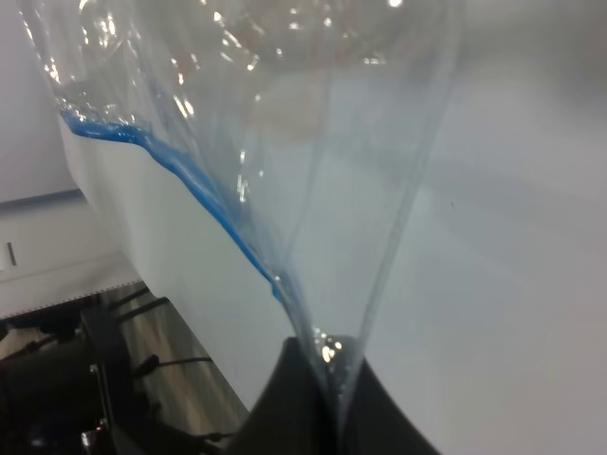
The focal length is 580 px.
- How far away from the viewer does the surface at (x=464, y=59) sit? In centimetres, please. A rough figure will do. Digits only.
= 16
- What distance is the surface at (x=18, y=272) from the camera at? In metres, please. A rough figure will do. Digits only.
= 1.28
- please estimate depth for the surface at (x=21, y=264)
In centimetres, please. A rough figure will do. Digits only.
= 127
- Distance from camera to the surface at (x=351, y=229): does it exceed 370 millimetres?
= Nope
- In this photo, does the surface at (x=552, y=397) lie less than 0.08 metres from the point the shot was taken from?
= Nope
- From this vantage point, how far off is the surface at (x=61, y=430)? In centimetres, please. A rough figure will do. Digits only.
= 57
